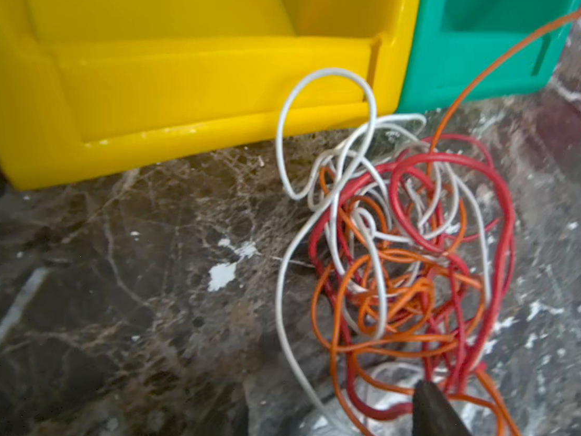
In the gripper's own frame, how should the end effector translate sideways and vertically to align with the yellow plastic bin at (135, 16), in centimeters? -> left by 7.2 cm / up by 8.7 cm
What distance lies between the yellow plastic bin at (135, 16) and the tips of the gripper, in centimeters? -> 14.1 cm
